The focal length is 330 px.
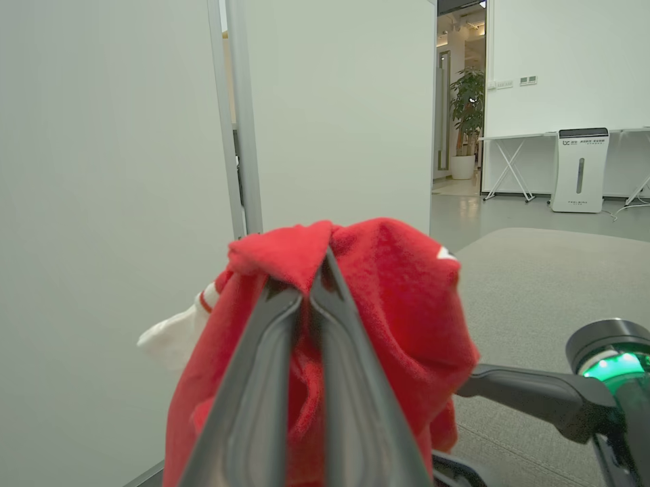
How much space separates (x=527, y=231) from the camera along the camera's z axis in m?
1.110

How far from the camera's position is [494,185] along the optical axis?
357.5cm

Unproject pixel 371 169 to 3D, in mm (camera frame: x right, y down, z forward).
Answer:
(144, -232, 1047)

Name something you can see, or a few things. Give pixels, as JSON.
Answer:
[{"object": "red fabric", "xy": [396, 305]}]

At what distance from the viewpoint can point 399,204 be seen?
120.2cm

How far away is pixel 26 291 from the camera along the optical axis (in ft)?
1.425

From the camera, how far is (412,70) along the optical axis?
1.138 meters

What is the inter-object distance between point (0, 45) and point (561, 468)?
0.833 meters

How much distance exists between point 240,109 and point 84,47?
0.288m

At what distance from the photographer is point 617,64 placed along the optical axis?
2496mm

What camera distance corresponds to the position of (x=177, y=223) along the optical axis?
0.603 metres

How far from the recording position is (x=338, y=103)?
887mm

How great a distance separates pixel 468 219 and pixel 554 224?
614mm

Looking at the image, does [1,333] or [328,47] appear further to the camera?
[328,47]

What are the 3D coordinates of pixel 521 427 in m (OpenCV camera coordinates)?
(0.226, 0.213, 0.401)

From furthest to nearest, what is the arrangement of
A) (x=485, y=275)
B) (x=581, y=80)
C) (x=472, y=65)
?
(x=472, y=65) > (x=581, y=80) > (x=485, y=275)

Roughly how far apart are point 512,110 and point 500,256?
9.475 feet

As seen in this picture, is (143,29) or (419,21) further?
(419,21)
